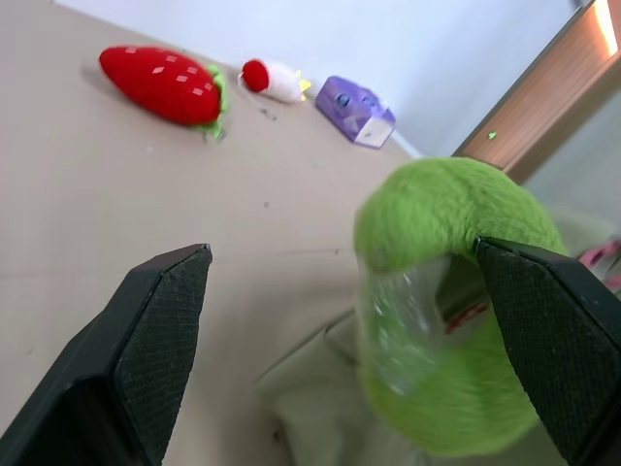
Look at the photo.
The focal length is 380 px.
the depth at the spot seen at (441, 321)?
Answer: Looking through the camera, the spot seen at (441, 321) is about 10.8cm away.
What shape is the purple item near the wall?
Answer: It is a boxy shape, like a small carton.
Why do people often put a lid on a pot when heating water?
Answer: A lid traps heat, so the water boils sooner.
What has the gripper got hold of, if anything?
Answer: A fuzzy green plush item
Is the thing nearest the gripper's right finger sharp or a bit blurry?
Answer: A bit blurry
